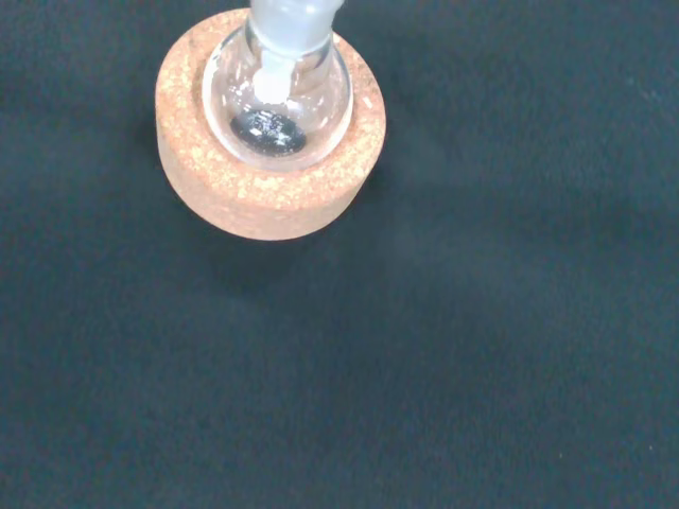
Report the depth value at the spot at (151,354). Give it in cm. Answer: 21.2 centimeters
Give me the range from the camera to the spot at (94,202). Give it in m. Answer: 0.224 meters
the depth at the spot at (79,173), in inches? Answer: 8.9 inches
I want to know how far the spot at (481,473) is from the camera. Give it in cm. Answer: 22.6 centimeters
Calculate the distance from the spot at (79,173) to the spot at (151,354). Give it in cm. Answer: 6.9 centimeters
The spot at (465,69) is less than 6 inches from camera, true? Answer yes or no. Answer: no
